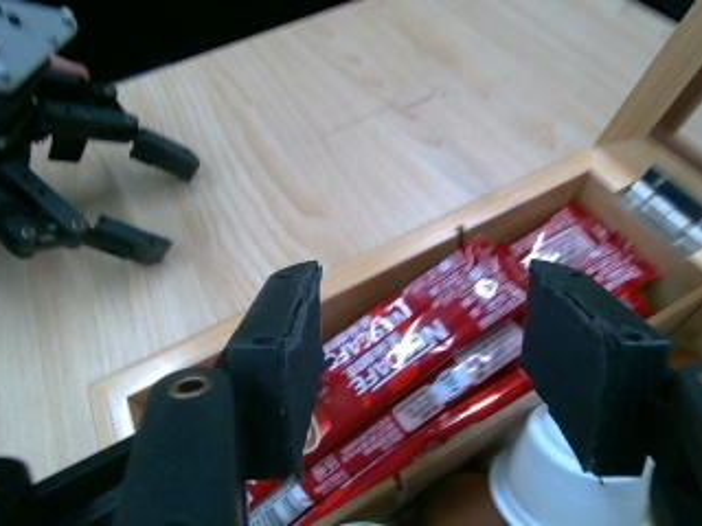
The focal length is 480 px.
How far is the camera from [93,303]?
28.3cm

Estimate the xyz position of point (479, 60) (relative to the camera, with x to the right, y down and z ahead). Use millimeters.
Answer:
(103, -163, 375)

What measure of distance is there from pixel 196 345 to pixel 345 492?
0.073 metres

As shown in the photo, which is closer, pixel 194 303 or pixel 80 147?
pixel 194 303

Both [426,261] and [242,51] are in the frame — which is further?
[242,51]

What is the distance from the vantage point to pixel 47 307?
285mm

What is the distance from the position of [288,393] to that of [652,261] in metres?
0.178

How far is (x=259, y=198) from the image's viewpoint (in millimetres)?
315

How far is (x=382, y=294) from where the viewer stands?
0.192 metres

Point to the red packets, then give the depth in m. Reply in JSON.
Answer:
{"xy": [435, 338], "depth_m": 0.164}

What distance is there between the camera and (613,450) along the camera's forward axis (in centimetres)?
7.3

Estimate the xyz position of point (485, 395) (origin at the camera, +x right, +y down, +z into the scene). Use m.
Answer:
(0.047, 0.046, 0.162)

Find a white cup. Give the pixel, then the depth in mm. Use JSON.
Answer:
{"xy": [545, 483], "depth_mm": 143}

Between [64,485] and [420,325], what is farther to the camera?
[420,325]

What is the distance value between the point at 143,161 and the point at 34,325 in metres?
0.116

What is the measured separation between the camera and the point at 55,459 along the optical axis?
9.23 inches

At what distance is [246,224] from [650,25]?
1.214ft

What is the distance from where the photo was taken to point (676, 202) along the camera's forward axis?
0.183 meters

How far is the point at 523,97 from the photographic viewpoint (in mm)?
345
